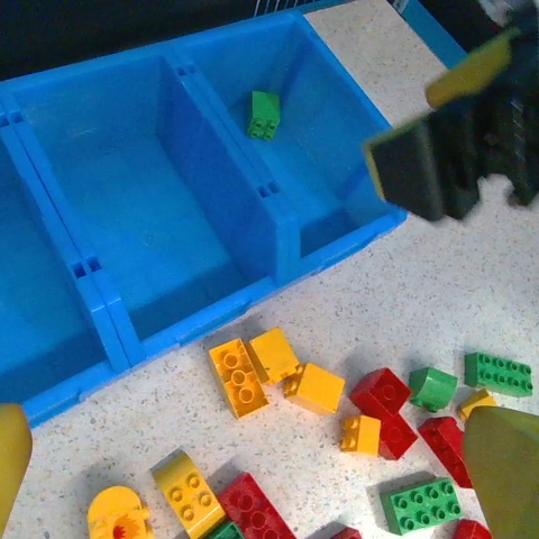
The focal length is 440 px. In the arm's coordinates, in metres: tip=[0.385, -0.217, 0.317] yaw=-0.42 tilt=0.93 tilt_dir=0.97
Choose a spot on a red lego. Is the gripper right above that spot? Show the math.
Red lego: at (246, 505)
Going straight down, the gripper lands at: (155, 460)
Offset right in the image ≈ 0.072 m
Offset up in the image ≈ -0.032 m
Image right, in the arm's axes = (cos(yaw), sin(yaw)) = (cos(-0.42), sin(-0.42)) = (0.913, -0.408)
Image up, in the arm's axes = (-sin(yaw), cos(yaw)) = (0.408, 0.913)
Move = offset right × image right + offset up × image up = 0.072 × (0.913, -0.408) + (-0.032) × (0.408, 0.913) = (0.053, -0.059) m
Target = tip + move = (0.385, -0.217) + (0.053, -0.059) = (0.438, -0.276) m
Distance to move = √(0.053² + (-0.059)²) = 0.079 m
Lined up (within 0.02 m)? 0.079 ≥ 0.02, so no
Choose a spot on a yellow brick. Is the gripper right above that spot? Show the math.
Yellow brick: at (313, 387)
Going straight down, the gripper lands at: (155, 460)
Offset right in the image ≈ 0.128 m
Offset up in the image ≈ 0.061 m
Image right, in the arm's axes = (cos(yaw), sin(yaw)) = (cos(-0.42), sin(-0.42)) = (0.913, -0.408)
Image up, in the arm's axes = (-sin(yaw), cos(yaw)) = (0.408, 0.913)
Move = offset right × image right + offset up × image up = 0.128 × (0.913, -0.408) + 0.061 × (0.408, 0.913) = (0.142, 0.003) m
Target = tip + move = (0.385, -0.217) + (0.142, 0.003) = (0.527, -0.214) m
Distance to move = √(0.142² + 0.003²) = 0.142 m
Lined up (within 0.02 m)? 0.142 ≥ 0.02, so no
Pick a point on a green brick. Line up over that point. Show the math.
Green brick: at (505, 376)
Going straight down, the gripper lands at: (155, 460)
Offset right in the image ≈ 0.340 m
Offset up in the image ≈ 0.083 m
Image right, in the arm's axes = (cos(yaw), sin(yaw)) = (cos(-0.42), sin(-0.42)) = (0.913, -0.408)
Image up, in the arm's axes = (-sin(yaw), cos(yaw)) = (0.408, 0.913)
Move = offset right × image right + offset up × image up = 0.340 × (0.913, -0.408) + 0.083 × (0.408, 0.913) = (0.344, -0.063) m
Target = tip + move = (0.385, -0.217) + (0.344, -0.063) = (0.729, -0.280) m
Distance to move = √(0.344² + (-0.063)²) = 0.350 m
Lined up to begin with (within 0.02 m)? 0.350 ≥ 0.02, so no
